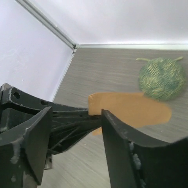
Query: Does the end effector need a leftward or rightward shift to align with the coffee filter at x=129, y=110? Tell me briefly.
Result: From what I can see, right.
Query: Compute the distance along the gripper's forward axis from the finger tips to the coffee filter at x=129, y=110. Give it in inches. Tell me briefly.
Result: 0.9 inches more.
